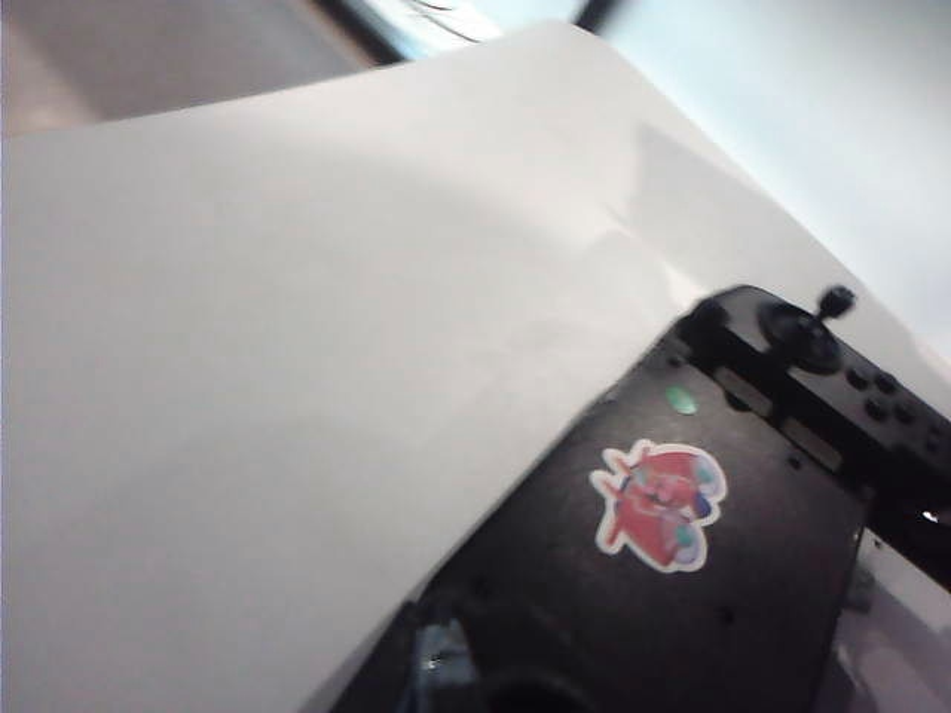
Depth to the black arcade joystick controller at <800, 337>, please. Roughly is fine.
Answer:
about 23 centimeters
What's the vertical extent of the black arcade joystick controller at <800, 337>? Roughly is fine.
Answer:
about 7 centimeters
